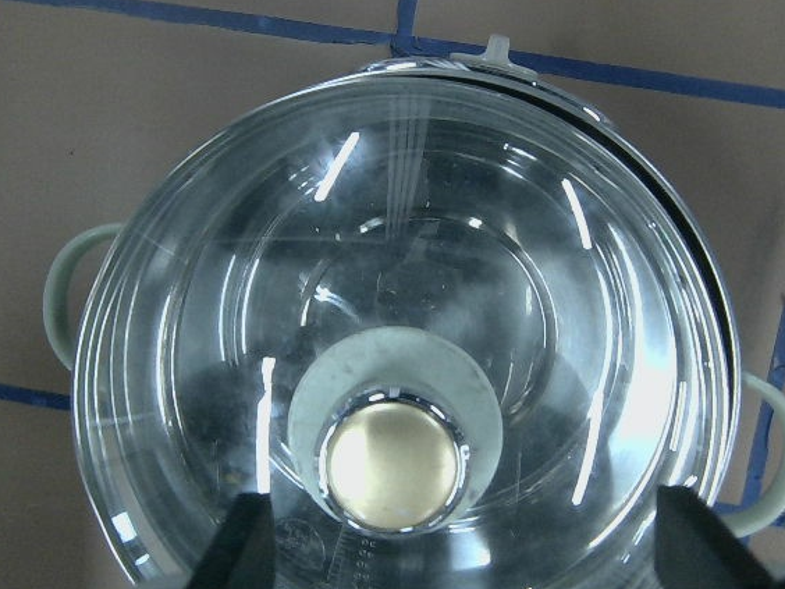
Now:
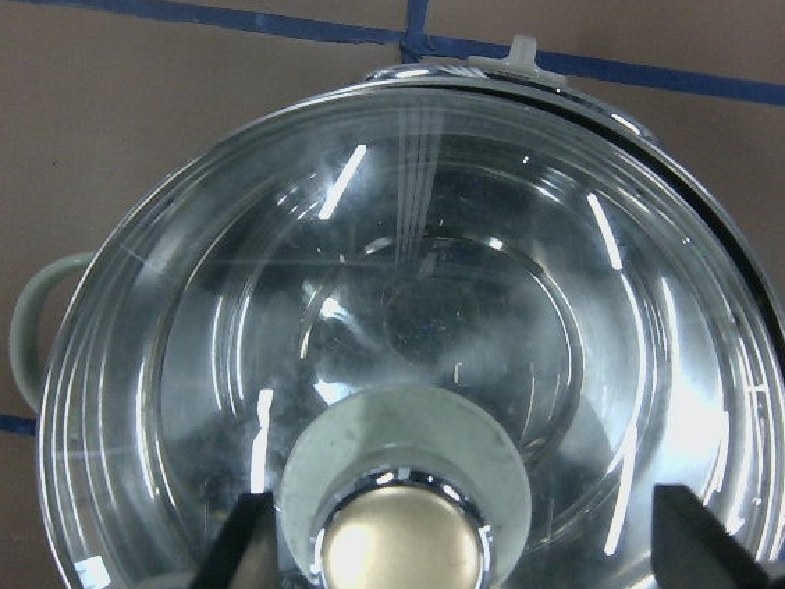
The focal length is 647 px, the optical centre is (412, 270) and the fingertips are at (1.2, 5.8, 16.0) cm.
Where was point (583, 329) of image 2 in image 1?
[557, 302]
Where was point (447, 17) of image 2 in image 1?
[432, 20]
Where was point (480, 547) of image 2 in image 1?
[458, 458]
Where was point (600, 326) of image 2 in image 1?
[572, 300]
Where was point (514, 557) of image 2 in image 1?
[487, 477]
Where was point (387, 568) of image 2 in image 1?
[379, 470]
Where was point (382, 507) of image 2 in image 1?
[375, 419]
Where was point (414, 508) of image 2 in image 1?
[403, 421]
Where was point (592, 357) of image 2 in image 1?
[564, 327]
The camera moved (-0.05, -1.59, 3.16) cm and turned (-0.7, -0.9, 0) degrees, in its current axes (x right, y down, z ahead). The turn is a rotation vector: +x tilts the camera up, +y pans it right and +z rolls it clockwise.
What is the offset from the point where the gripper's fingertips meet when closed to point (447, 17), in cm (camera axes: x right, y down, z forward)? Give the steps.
Match in image 1: (432, 20)
Lens distortion: small
With the camera's turn undone = (432, 20) rotated by (0.7, 0.9, 0) degrees = (442, 11)
Disparity in y = 11 - 17 = -6 px, too small to triangulate
Depth ≈ 32.3 cm
Right of the camera = (x - centre x) * depth / focal length = (447 - 412) * 32.3 / 647 = 1.7 cm
Down from the camera = (y - centre y) * depth / focal length = (17 - 270) * 32.3 / 647 = -12.6 cm
From the fingertips = (right, down, depth) - fingertips = (1.7, -12.6, 32.3) - (1.2, 5.8, 16.0) = (0.5, -18.4, 16.3) cm
Between the fingers? no
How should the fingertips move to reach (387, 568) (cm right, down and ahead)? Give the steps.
Match in image 1: (379, 470)
Lens distortion: small
With the camera's turn undone = (379, 470) rotated by (0.7, 0.9, 0) degrees = (389, 461)
Disparity in y = 461 - 568 = -107 px
Pixels from centre = 461 - 270 = 191 px
Depth = (focal length * move down - pixels from centre * move ahead) / disparity = (647 * (-1.59) - 191 * 3.16) / (-107) = (-1028.73 - 603.56) / (-107) = -1632.29 / (-107) = 15.3 cm
Right of the camera = (x - centre x) * depth / focal length = (387 - 412) * 15.3 / 647 = -0.6 cm
Down from the camera = (y - centre y) * depth / focal length = (568 - 270) * 15.3 / 647 = 7.0 cm
From the fingertips = (right, down, depth) - fingertips = (-0.6, 7.0, 15.3) - (1.2, 5.8, 16.0) = (-1.8, 1.2, -0.7) cm
Between the fingers? maybe
